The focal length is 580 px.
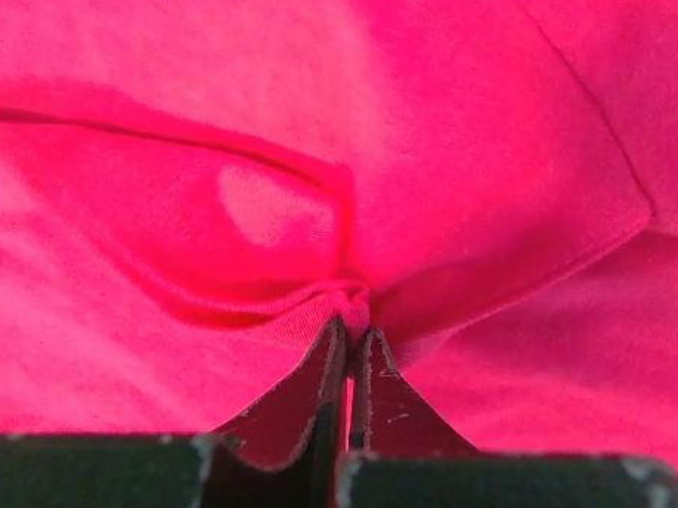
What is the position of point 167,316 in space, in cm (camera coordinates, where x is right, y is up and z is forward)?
(-5.5, -2.0, 19.0)

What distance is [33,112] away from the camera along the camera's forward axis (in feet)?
0.559

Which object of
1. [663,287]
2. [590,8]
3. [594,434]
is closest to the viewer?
[590,8]

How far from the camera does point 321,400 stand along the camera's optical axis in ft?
0.306

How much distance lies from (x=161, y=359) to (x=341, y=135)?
10.5cm

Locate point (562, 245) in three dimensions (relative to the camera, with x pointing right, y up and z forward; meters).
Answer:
(0.060, 0.002, 0.151)

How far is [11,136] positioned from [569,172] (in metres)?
0.155

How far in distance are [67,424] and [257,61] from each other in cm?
16.0

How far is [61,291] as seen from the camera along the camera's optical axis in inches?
7.83

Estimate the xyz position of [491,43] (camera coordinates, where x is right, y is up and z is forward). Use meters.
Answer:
(0.038, 0.052, 0.141)

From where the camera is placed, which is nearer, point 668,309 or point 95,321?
point 668,309

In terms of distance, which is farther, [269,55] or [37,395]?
[37,395]

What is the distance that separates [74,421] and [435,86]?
7.21 inches

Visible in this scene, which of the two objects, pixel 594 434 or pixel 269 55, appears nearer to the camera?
pixel 269 55

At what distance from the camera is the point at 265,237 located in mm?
169

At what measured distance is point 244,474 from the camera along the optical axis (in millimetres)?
42

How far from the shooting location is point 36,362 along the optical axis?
21.5 cm

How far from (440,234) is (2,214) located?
0.455 ft

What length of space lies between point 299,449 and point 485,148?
99 millimetres

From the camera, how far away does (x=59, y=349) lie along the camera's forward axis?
8.28 inches

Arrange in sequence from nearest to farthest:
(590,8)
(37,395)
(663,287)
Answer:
(590,8)
(663,287)
(37,395)

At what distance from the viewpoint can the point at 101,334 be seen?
20.4 centimetres

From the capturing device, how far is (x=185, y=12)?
0.506 ft
